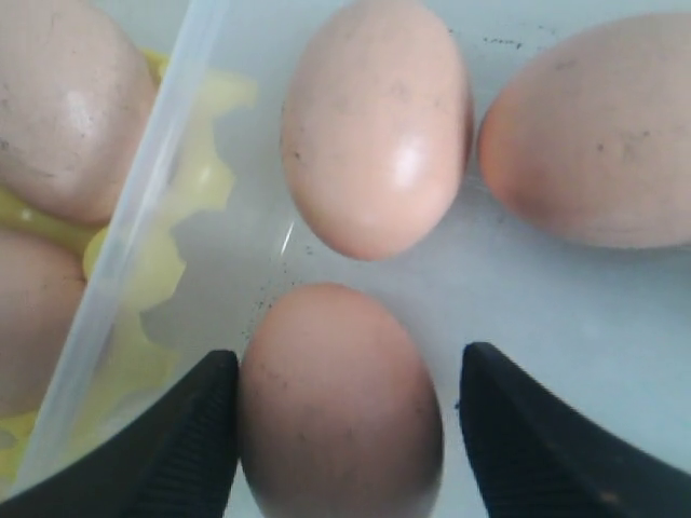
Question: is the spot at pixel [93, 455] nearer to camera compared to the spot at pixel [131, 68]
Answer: Yes.

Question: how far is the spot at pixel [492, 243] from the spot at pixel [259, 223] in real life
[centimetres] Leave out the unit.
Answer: 6.4

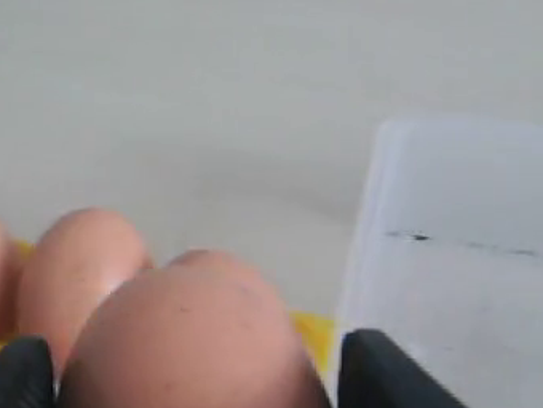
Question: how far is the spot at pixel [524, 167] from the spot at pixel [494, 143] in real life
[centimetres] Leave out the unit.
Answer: 1.6

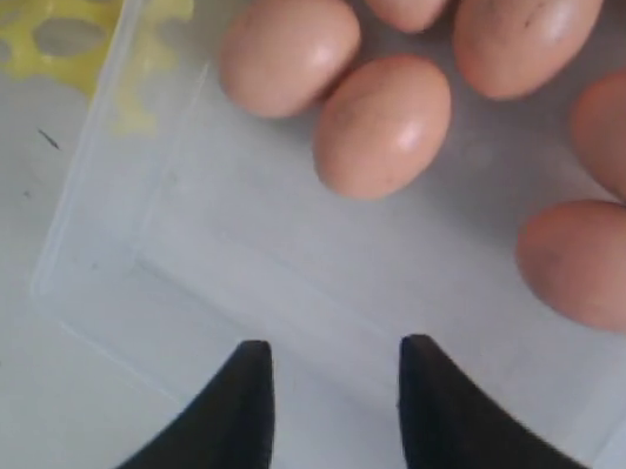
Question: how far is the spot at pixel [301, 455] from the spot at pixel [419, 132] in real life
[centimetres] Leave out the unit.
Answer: 17.5

